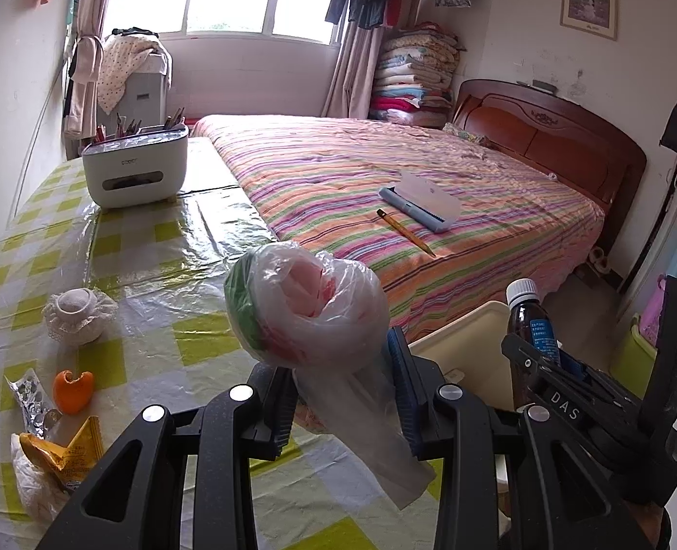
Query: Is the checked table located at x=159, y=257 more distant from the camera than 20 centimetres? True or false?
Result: true
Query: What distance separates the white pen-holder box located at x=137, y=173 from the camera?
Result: 38.1 centimetres
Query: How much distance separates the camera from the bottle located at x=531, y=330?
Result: 19.0 centimetres
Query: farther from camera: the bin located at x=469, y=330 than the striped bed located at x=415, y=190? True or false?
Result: false
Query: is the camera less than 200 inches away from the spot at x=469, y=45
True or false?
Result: true
